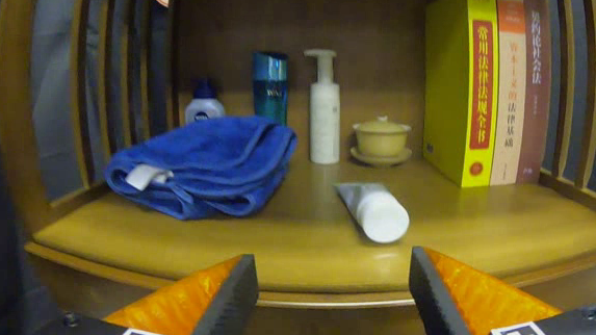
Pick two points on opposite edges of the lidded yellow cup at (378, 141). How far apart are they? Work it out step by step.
Physical span ≈ 8.3 cm
Opposite edges: (350, 143), (407, 141)
Apparent span = √((407 − 350)² + (143 − 141)²) = 57 px
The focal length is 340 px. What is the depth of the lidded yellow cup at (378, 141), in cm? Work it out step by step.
Depth = focal length × physical span ÷ apparent span = 340 × 8.3 ÷ 57 = 49.5 cm
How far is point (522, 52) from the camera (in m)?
0.363
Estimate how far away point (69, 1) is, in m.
0.722
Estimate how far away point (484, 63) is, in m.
0.367
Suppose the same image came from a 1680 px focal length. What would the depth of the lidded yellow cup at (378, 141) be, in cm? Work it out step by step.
Depth = focal length × physical span ÷ apparent span = 1680 × 8.3 ÷ 57 = 244.6 cm
